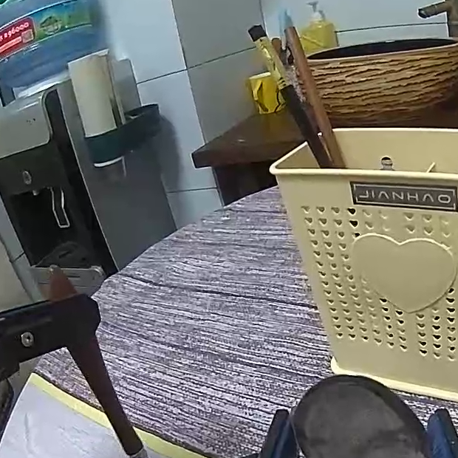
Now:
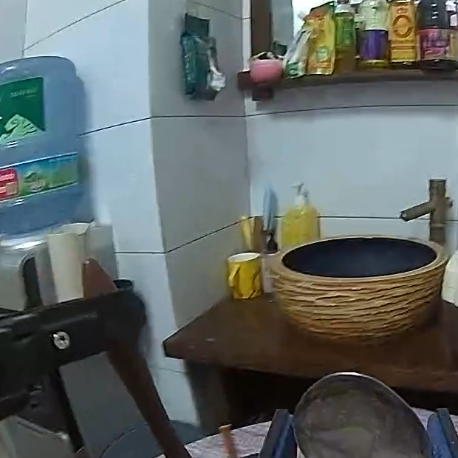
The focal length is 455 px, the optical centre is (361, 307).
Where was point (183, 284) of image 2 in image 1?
[207, 99]
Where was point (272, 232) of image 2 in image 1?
[291, 48]
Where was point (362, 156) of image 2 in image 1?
out of view
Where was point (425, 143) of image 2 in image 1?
out of view
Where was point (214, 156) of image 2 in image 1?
out of view
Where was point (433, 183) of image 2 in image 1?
out of view
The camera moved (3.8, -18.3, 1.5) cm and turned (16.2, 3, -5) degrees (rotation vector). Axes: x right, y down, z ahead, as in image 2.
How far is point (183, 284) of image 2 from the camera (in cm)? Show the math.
In image 1: (207, 99)
Lens distortion: too large to triangulate
Depth by eye ~ 100.2 cm
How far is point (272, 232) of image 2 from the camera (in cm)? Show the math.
In image 1: (291, 48)
Lens distortion: too large to triangulate
Depth by eye ~ 123.2 cm
